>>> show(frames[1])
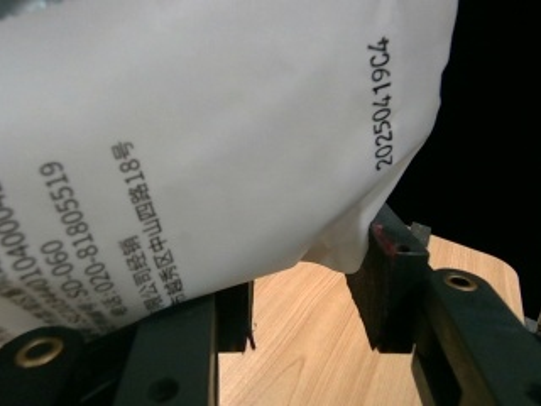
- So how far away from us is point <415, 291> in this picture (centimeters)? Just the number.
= 7.5
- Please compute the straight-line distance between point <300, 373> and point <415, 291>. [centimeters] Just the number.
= 16.7
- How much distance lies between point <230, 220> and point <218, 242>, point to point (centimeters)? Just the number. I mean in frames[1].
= 0.5
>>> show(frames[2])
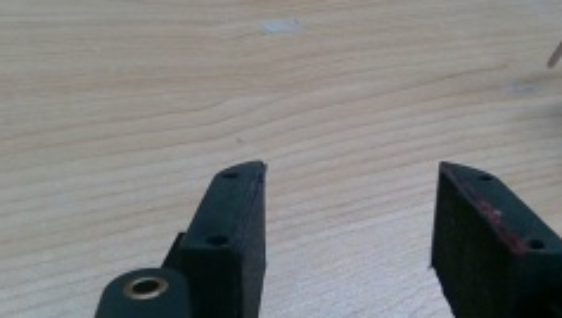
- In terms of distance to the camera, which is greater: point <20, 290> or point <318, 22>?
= point <318, 22>
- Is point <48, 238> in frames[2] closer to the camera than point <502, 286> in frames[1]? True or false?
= True
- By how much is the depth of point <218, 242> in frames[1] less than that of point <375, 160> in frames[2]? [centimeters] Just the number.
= 14.2
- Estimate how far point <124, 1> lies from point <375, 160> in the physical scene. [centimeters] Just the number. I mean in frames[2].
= 15.8
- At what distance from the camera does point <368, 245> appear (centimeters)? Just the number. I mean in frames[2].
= 17.2
